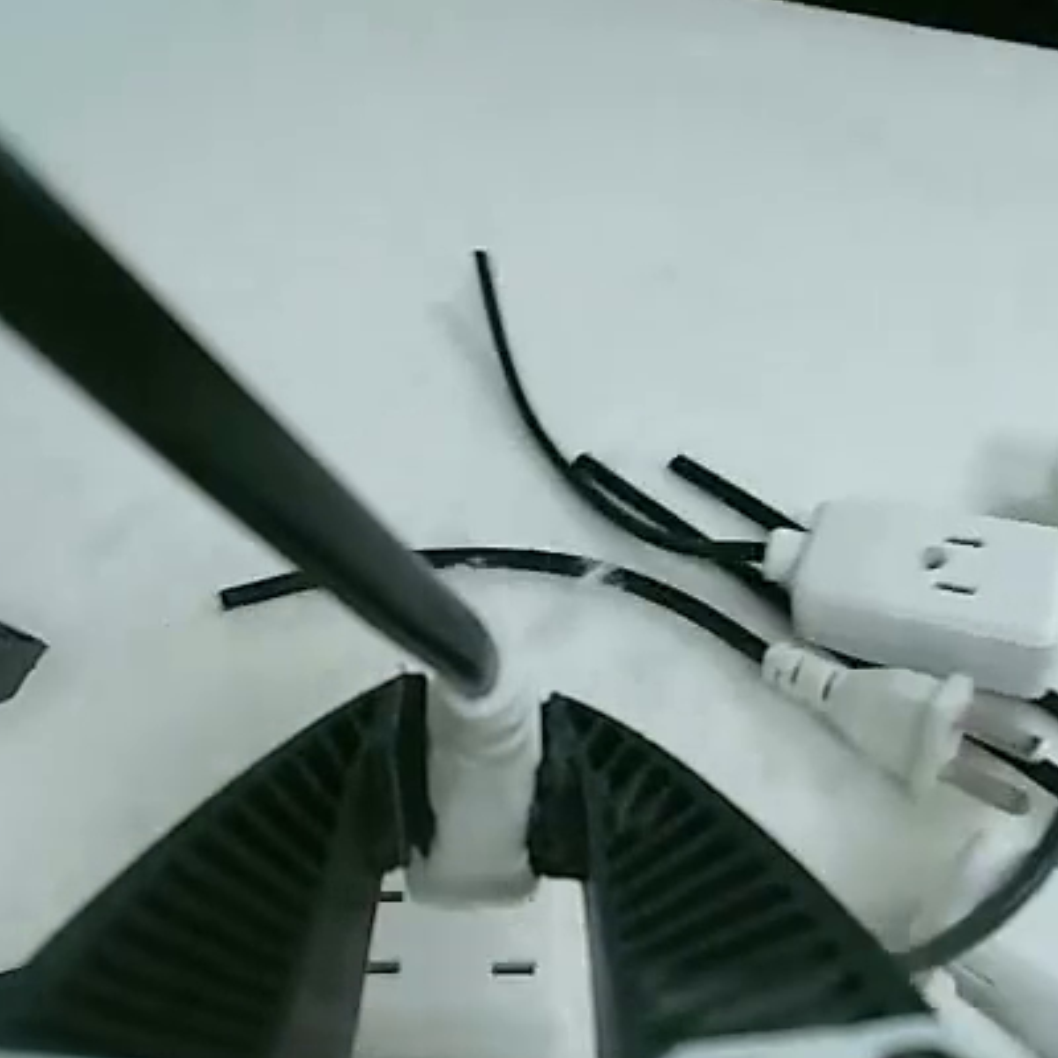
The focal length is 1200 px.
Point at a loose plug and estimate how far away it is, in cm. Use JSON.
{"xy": [884, 710], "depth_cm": 22.5}
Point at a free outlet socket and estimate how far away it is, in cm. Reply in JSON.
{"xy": [932, 583], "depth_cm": 23.1}
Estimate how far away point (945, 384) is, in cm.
30.2
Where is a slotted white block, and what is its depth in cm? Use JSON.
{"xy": [458, 987], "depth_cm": 21.4}
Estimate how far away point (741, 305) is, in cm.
32.8
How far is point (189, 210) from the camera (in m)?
0.383
